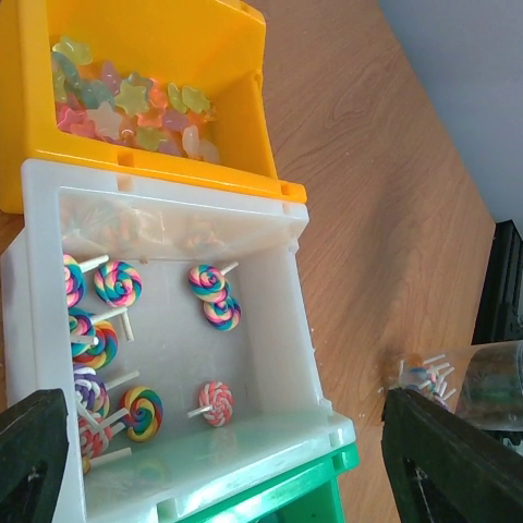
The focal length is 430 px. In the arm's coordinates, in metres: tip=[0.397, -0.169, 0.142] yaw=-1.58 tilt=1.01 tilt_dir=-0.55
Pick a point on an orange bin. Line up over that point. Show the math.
Orange bin: pixel (203, 44)
Going straight down, the gripper lands at: (44, 424)
Offset right in the picture ≈ 0.045 m
Offset up in the picture ≈ 0.215 m
Picture right, in the arm's axes = (cos(yaw), sin(yaw)) = (cos(-1.58), sin(-1.58)) = (-0.009, -1.000)
Picture up, in the arm's axes = (-sin(yaw), cos(yaw)) = (1.000, -0.009)
Move = offset right · picture right + offset up · picture up = 0.045 · (-0.009, -1.000) + 0.215 · (1.000, -0.009) = (0.215, -0.047) m
Target = tip + move = (0.397, -0.169) + (0.215, -0.047) = (0.612, -0.216) m
Distance to move = √(0.215² + (-0.047)²) = 0.220 m
Lined up already (within 0.02 m)? 0.220 ≥ 0.02, so no
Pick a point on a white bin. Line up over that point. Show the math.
White bin: pixel (157, 226)
Going straight down, the gripper lands at: (44, 424)
Offset right in the picture ≈ 0.021 m
Offset up in the picture ≈ 0.084 m
Picture right, in the arm's axes = (cos(yaw), sin(yaw)) = (cos(-1.58), sin(-1.58)) = (-0.009, -1.000)
Picture up, in the arm's axes = (-sin(yaw), cos(yaw)) = (1.000, -0.009)
Move = offset right · picture right + offset up · picture up = 0.021 · (-0.009, -1.000) + 0.084 · (1.000, -0.009) = (0.084, -0.022) m
Target = tip + move = (0.397, -0.169) + (0.084, -0.022) = (0.481, -0.191) m
Distance to move = √(0.084² + (-0.022)²) = 0.087 m
Lined up already (within 0.02 m)? 0.087 ≥ 0.02, so no
